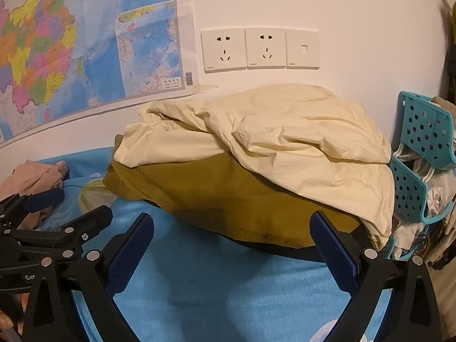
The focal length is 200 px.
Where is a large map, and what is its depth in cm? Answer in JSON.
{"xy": [78, 52], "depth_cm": 30.2}
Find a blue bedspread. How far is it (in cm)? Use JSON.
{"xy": [203, 300], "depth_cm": 18.3}
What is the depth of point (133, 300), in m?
0.17
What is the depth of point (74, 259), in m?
0.07
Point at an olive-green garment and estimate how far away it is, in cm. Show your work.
Pixel: (211, 193)
Opposite edges: (219, 233), (244, 168)
Apparent span = sqrt((244 - 219)^2 + (233 - 168)^2) = 70 px
Real span: about 8.5 cm
Distance = focal length * real span / apparent span = 200 * 8.5 / 70 = 24.3 cm
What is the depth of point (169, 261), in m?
0.23
